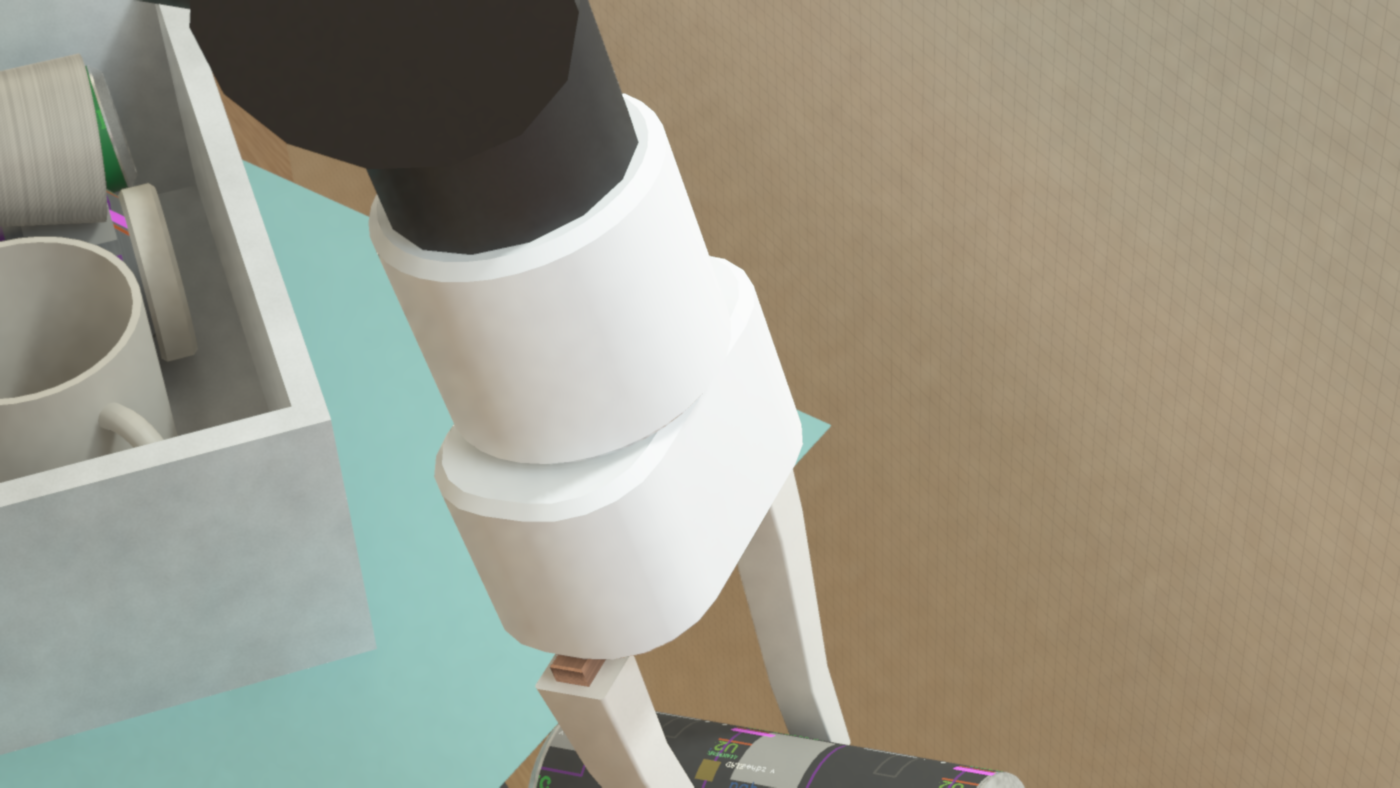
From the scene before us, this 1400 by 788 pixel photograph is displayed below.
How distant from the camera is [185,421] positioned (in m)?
1.110

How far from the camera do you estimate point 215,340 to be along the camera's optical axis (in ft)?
3.751

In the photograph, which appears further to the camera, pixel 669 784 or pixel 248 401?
pixel 248 401

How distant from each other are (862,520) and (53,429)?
0.599 metres

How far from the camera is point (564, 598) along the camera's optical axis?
625mm

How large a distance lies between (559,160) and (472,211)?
0.021 meters

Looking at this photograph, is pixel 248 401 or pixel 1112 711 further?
pixel 1112 711

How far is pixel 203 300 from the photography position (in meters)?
1.162

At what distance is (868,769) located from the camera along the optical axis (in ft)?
2.351

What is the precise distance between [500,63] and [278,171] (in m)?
2.133

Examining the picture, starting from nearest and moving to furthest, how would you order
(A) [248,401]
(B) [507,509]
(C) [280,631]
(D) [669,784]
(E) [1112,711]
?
(B) [507,509] → (D) [669,784] → (C) [280,631] → (A) [248,401] → (E) [1112,711]

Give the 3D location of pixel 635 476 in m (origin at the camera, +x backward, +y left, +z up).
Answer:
(-0.609, 0.014, -0.018)

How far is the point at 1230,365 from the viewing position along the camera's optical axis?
1.087 meters

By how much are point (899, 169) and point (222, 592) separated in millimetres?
429

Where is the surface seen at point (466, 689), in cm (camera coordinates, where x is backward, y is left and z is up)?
(-100.6, 8.5, -10.8)

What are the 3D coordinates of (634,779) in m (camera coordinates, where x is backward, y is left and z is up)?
(-0.663, 0.016, -0.093)

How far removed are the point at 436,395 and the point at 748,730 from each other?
401 millimetres

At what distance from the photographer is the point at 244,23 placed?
53.2 centimetres

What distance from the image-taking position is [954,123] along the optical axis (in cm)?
120.4

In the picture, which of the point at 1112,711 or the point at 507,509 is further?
the point at 1112,711

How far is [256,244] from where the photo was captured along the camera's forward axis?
1.006m

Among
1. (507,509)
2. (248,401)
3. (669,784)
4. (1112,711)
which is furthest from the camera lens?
(1112,711)

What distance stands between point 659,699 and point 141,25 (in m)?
0.878
